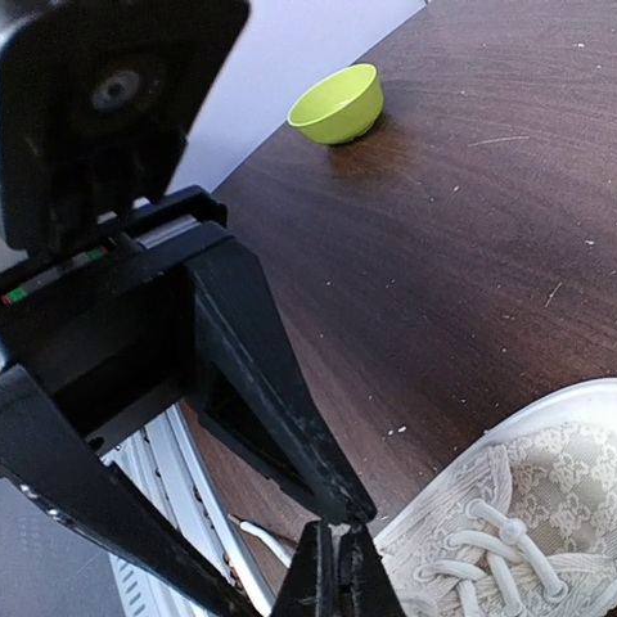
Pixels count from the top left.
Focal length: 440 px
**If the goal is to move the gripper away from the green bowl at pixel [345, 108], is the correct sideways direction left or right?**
left

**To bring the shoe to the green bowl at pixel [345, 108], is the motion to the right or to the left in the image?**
left

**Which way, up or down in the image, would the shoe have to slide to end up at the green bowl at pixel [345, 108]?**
up

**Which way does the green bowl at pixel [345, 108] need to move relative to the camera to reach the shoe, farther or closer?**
closer

